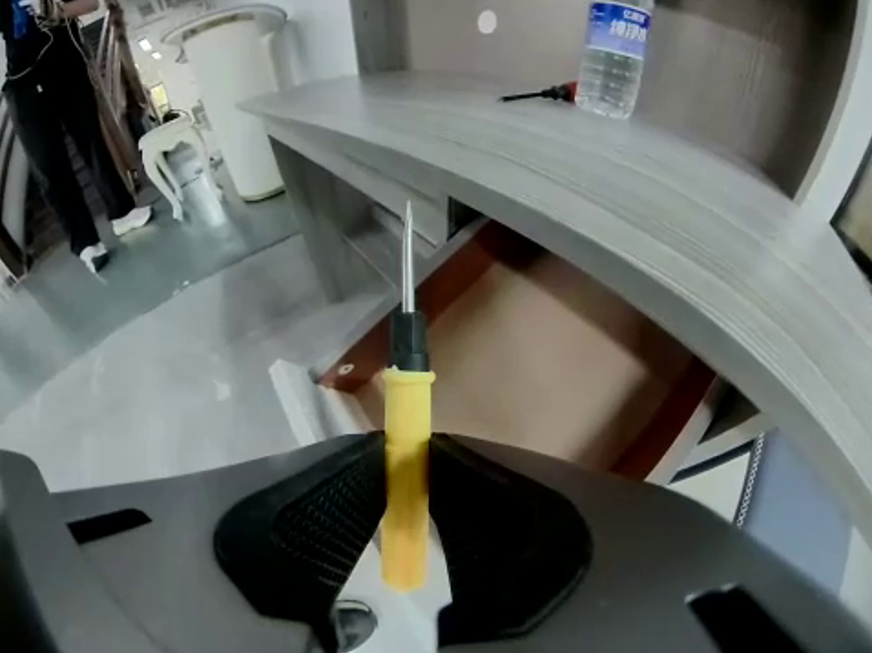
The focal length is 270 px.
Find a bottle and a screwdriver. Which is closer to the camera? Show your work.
Bottle: pixel (602, 73), depth ≈ 17.9 cm
Screwdriver: pixel (409, 378), depth ≈ 10.4 cm
Depths: 10.4 < 17.9
Closer to the camera: screwdriver
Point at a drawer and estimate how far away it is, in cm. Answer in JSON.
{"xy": [542, 362], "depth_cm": 19.3}
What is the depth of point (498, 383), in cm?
19.6
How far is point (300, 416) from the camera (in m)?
0.142
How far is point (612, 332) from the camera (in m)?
0.185
